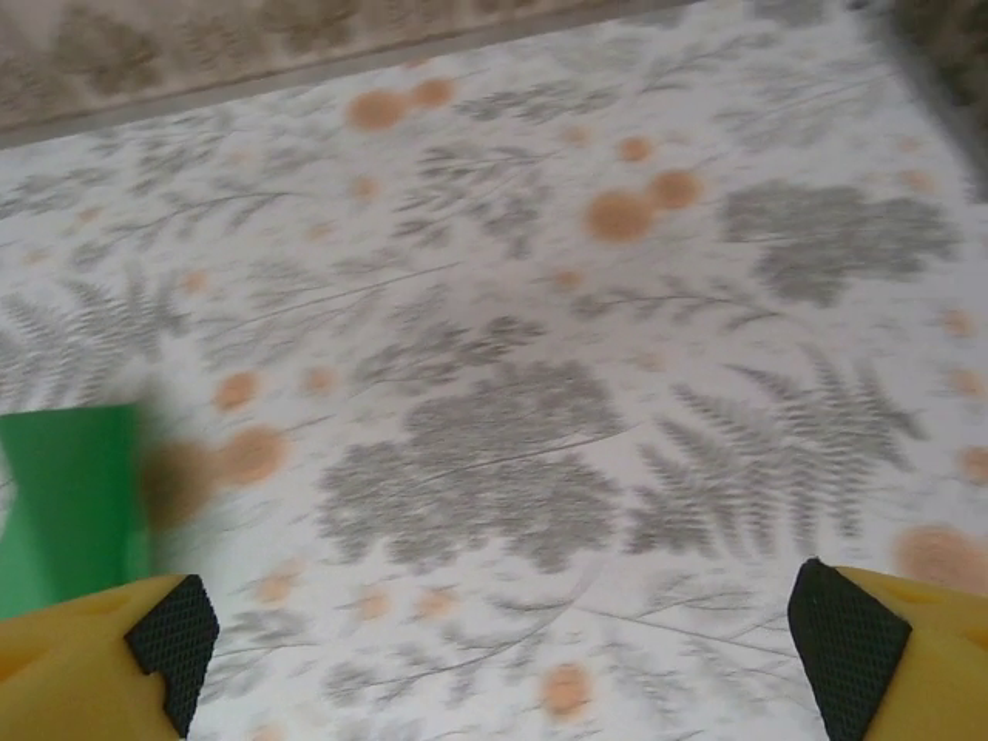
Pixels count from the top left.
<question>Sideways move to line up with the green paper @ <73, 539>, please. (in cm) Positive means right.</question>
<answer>-18.1</answer>
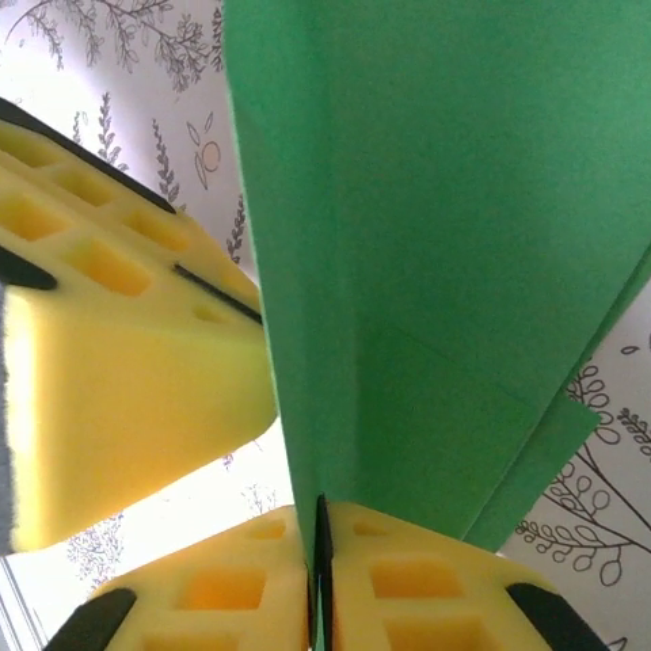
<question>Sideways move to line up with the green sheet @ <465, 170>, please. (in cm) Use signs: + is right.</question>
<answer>2.4</answer>
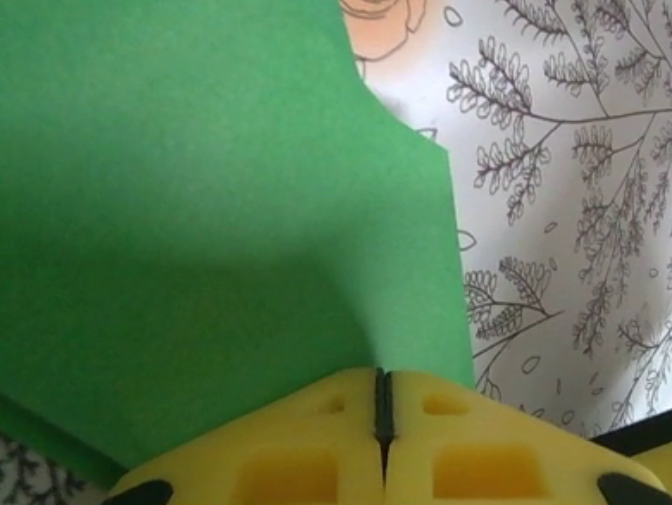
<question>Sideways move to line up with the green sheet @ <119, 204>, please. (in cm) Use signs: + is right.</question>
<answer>-2.7</answer>
